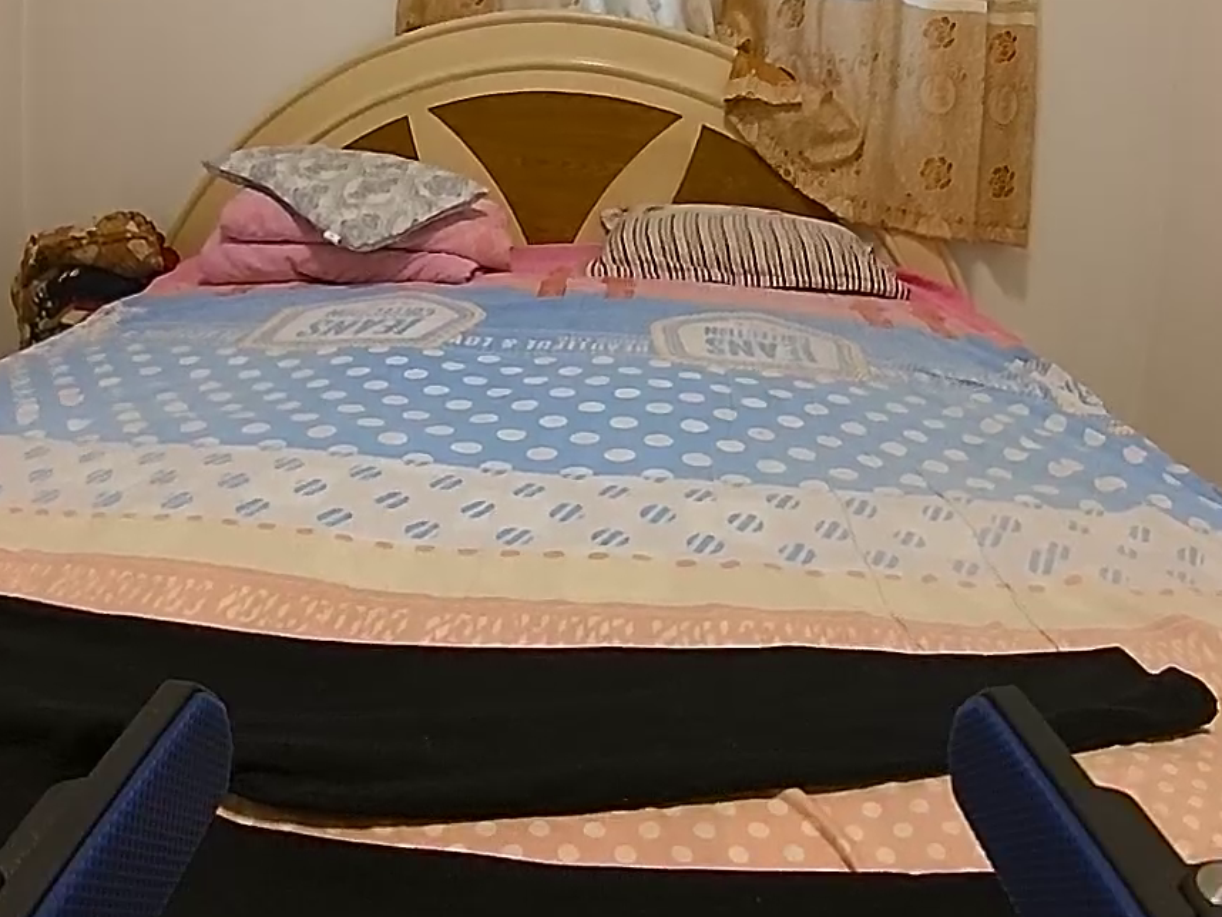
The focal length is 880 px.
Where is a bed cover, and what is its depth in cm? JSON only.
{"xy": [549, 454], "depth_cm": 83.9}
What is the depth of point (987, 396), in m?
1.07
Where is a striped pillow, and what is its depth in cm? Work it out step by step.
Location: (700, 242)
Edge pixels: (605, 236), (882, 256)
Size in pixels = √((882 − 605)² + (256 − 236)²) = 278 px
Real size ≈ 55.8 cm
Distance from the camera = focal length × real size / size in pixels = 880 × 55.8 / 278 = 176.6 cm
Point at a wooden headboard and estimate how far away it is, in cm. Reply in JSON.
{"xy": [580, 114], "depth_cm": 187.8}
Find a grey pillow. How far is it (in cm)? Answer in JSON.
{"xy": [366, 198], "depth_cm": 150.8}
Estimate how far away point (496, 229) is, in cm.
163.5
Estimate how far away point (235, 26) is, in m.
1.84
